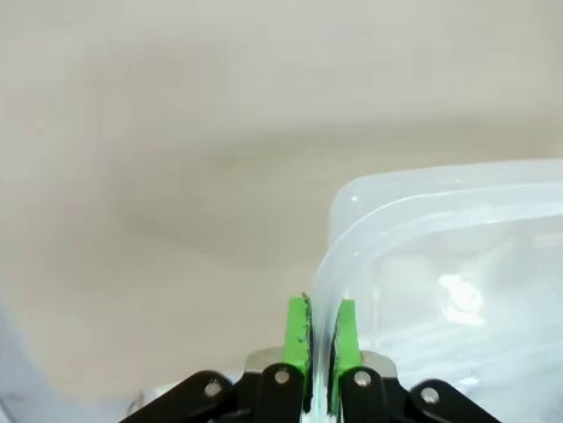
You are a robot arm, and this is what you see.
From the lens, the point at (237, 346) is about 37.4 centimeters away.
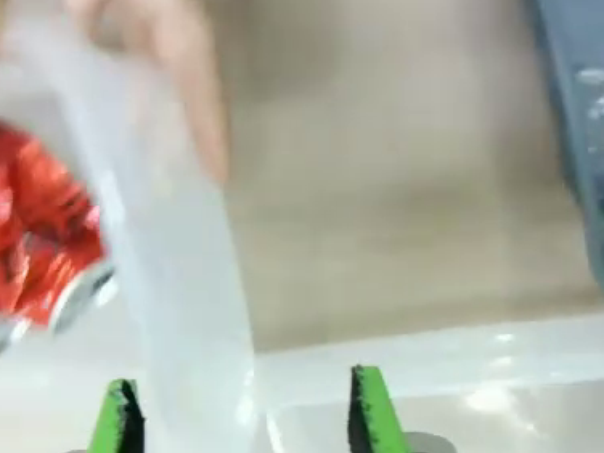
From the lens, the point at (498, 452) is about 36.3 centimeters away.
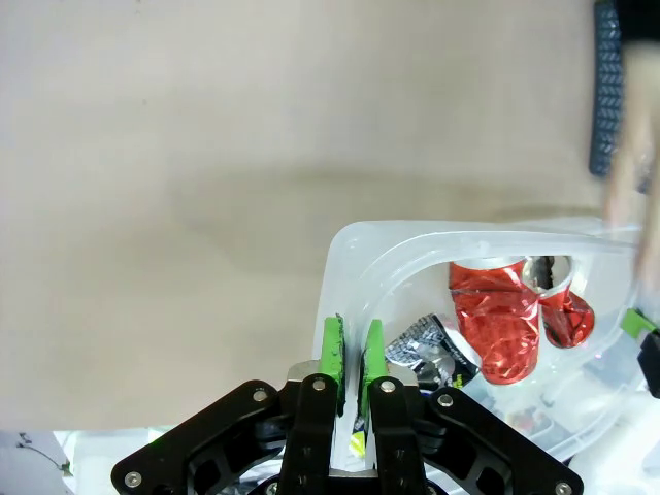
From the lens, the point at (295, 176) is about 32.6 centimeters away.
